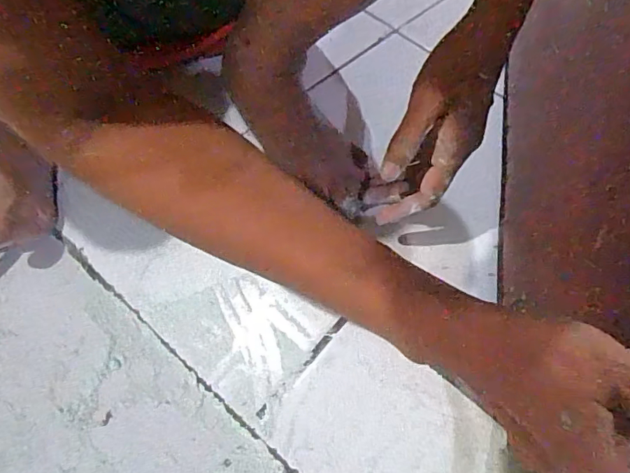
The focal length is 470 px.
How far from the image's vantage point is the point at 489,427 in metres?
0.33

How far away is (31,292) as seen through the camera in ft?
1.38

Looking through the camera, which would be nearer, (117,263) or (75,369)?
(75,369)

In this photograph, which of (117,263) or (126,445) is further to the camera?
(117,263)

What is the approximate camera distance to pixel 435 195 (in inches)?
13.80

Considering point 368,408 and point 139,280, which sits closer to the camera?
point 368,408

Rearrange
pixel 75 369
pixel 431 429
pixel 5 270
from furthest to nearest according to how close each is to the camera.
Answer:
pixel 5 270
pixel 75 369
pixel 431 429

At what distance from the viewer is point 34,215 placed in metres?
0.43

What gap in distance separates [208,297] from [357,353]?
13.6 centimetres

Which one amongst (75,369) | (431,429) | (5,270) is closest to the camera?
(431,429)

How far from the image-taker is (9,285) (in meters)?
0.42

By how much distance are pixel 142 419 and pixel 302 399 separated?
0.430 ft

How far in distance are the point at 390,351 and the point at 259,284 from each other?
0.12 metres

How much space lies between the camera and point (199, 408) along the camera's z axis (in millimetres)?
371

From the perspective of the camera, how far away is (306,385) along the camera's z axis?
0.36m

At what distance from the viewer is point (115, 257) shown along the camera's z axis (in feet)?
1.42

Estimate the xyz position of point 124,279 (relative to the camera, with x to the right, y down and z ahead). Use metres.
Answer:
(-0.172, 0.041, 0.422)

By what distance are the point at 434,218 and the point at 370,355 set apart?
5.60 inches

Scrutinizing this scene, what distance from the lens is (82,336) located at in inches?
15.73

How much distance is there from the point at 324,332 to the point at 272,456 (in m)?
0.11

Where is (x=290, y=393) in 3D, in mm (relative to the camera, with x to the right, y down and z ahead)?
(-19, 126, 362)

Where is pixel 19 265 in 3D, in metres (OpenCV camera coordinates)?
(-0.274, 0.029, 0.431)

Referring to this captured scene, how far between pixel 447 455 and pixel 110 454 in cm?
25.7
